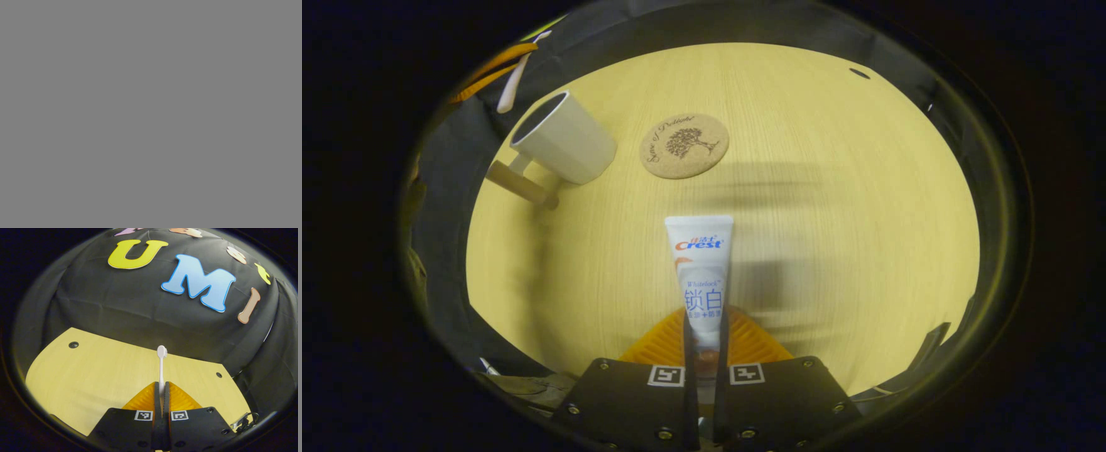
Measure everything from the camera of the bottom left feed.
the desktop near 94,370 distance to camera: 32.5 cm
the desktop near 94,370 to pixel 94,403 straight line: 15.2 cm
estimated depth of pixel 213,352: 57.6 cm
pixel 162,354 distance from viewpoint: 17.1 cm
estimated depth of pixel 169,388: 12.3 cm
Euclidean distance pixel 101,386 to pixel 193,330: 55.1 cm
